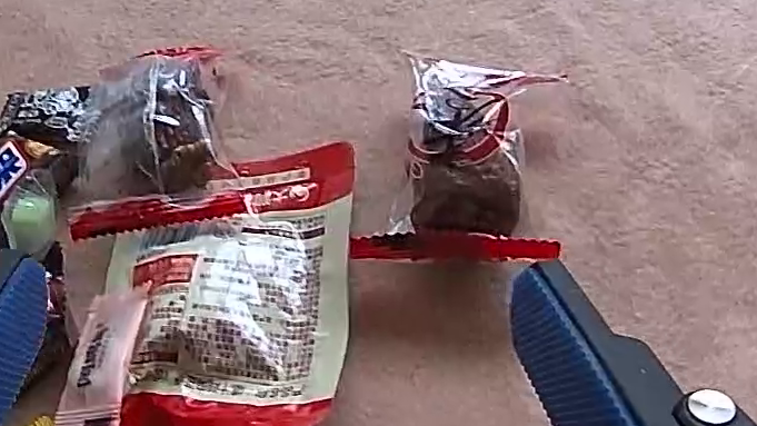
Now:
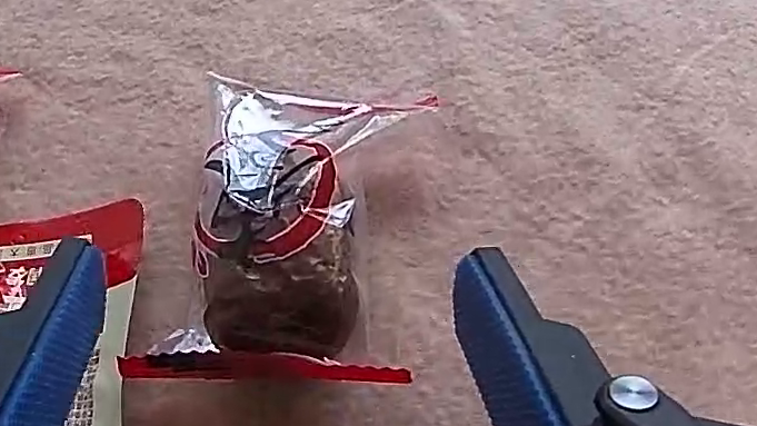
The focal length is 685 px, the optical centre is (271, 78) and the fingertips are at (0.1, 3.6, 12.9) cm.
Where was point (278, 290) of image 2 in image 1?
[473, 185]
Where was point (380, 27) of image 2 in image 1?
[520, 29]
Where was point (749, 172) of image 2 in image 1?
out of view
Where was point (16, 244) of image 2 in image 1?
[242, 176]
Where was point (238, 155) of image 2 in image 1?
[437, 99]
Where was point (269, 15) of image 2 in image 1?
[434, 17]
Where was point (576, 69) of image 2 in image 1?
[665, 64]
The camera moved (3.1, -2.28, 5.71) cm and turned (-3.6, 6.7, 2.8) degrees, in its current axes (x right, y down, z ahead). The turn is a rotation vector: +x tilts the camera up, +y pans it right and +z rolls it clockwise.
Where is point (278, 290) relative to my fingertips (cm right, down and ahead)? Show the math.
In image 1: (473, 185)
Lens distortion: small
Without the rotation = (473, 185) rotated by (3.6, -6.7, -2.8) degrees = (391, 131)
Parallax in y = 131 - 290 = -159 px
Pixels from centre = 131 - 78 = 53 px
Depth = (focal length * move down - pixels from centre * move ahead) / parallax = (685 * (-2.28) - 53 * 5.71) / (-159) = (-1561.8 - 302.63) / (-159) = -1864.43 / (-159) = 11.7 cm
Right of the camera: about 0.1 cm
Down from the camera: about 3.8 cm
Offset = (right, down, depth) - fingertips = (0.1, 3.8, 11.7) - (0.1, 3.6, 12.9) = (0.0, 0.2, -1.2) cm
Would closing now pinch that exact spot? yes
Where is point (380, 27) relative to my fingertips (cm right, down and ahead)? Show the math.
In image 1: (520, 29)
Lens distortion: too large to triangulate
Depth: about 19.2 cm
Right of the camera = (x - centre x) * depth / focal length = (380 - 271) * 19.2 / 685 = 3.1 cm
Down from the camera = (y - centre y) * depth / focal length = (27 - 78) * 19.2 / 685 = -1.4 cm
Offset = (right, down, depth) - fingertips = (3.1, -1.4, 19.2) - (0.1, 3.6, 12.9) = (3.0, -5.0, 6.3) cm
Would closing now pinch that exact spot? no
